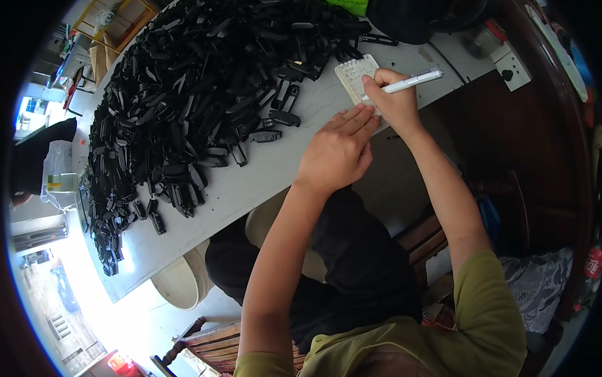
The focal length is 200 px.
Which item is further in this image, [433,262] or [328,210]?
[433,262]

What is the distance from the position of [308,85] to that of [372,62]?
0.12 metres

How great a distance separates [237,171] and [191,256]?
47.3 centimetres

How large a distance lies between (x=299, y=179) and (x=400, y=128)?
0.519 feet

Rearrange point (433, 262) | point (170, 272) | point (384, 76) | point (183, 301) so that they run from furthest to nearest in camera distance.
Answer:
point (170, 272) → point (183, 301) → point (433, 262) → point (384, 76)

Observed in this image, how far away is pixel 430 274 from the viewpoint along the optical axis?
1.661 feet

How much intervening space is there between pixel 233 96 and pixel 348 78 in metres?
0.18

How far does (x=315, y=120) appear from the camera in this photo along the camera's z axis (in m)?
0.29

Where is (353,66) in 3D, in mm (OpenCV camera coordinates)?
(81, -197, 265)

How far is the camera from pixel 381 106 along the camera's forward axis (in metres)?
0.23

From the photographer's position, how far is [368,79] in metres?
0.23

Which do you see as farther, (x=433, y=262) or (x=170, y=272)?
(x=170, y=272)

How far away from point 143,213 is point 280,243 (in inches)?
13.23

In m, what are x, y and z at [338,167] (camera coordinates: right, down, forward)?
(0.047, -0.026, 0.246)

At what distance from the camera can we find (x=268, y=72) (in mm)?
285

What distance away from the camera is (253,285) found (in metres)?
0.23

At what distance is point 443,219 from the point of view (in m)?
0.25

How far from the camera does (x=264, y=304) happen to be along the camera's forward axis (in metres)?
0.21

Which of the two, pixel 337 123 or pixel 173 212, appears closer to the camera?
pixel 337 123

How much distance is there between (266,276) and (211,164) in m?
0.19

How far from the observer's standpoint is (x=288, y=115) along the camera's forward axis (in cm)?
27.9

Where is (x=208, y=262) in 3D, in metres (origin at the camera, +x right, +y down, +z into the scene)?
(-0.232, 0.182, 0.428)

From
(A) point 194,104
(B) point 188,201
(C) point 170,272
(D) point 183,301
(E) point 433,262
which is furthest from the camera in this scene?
(C) point 170,272
